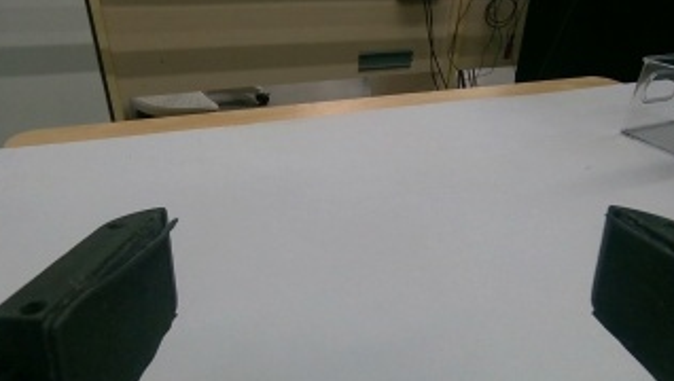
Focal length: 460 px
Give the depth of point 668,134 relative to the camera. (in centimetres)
41.5
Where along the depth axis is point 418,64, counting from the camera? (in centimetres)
168.8
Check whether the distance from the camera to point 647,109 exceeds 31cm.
yes
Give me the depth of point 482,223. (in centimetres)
30.4
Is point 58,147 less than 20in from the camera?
yes
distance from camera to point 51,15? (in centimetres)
117.9
